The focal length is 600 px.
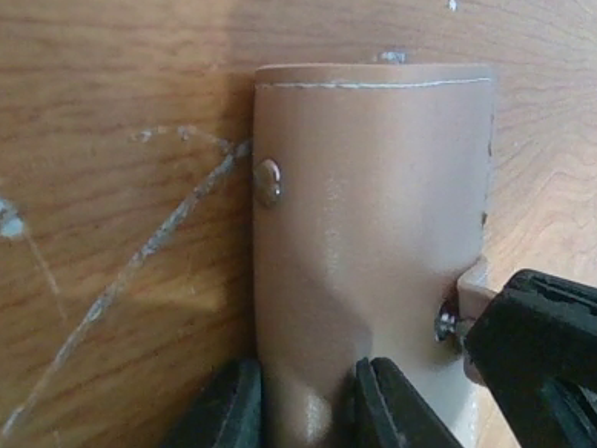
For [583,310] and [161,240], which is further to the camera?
[583,310]

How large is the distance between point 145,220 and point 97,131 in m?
0.014

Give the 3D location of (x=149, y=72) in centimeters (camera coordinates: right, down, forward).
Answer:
(-1.9, -1.9, 7.5)

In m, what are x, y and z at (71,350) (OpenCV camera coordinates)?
(-0.027, 0.015, 0.072)

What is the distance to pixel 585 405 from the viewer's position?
0.361ft

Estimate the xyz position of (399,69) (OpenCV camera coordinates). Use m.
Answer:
(0.015, -0.023, 0.089)

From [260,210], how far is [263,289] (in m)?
0.012

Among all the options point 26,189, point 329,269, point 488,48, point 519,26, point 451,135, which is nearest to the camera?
point 26,189

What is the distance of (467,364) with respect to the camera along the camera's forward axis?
134mm

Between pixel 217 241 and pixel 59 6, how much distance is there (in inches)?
1.58

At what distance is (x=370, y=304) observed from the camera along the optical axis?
0.093 m

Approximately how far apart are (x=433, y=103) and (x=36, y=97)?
63 millimetres

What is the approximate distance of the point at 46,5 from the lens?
0.205ft

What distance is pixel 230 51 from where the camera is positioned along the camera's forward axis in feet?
0.284

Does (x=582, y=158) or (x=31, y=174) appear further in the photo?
(x=582, y=158)

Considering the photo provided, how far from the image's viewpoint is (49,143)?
0.216ft

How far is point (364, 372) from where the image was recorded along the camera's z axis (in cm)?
9.1

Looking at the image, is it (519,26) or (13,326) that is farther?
(519,26)

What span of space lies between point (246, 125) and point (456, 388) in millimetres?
81

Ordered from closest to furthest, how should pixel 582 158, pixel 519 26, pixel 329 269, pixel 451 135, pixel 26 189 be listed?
pixel 26 189
pixel 329 269
pixel 451 135
pixel 519 26
pixel 582 158

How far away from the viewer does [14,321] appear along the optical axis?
0.216 ft

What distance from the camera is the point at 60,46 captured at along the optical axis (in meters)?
0.065

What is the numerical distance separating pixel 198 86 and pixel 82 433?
1.86 inches
